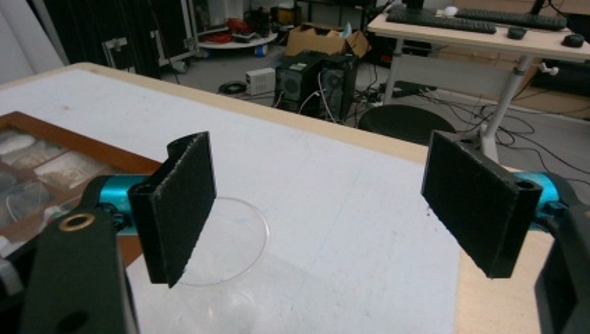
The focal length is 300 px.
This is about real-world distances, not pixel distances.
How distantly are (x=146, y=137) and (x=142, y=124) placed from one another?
0.140ft

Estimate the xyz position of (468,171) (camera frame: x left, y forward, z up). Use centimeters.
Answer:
(-5.0, 8.7, -0.2)

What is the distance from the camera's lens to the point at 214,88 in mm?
2333

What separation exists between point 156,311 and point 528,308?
306mm

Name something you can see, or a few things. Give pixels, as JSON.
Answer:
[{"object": "clear glass dish", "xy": [230, 244]}]

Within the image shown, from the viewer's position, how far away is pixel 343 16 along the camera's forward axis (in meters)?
3.215

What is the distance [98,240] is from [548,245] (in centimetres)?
39.8

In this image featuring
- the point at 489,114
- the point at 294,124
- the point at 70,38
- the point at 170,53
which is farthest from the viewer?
the point at 170,53

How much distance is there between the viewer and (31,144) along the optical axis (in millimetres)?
333

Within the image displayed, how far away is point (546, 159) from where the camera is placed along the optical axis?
1658 millimetres

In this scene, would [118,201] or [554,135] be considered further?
[554,135]

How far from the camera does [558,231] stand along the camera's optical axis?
0.225 feet

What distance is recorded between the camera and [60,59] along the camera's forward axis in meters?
1.656

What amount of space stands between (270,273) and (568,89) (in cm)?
258.2

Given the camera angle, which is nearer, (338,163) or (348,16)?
(338,163)

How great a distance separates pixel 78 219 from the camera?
66 millimetres

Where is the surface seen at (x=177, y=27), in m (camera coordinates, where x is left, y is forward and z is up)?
(0.928, 2.376, 1.101)

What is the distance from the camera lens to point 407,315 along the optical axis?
242mm
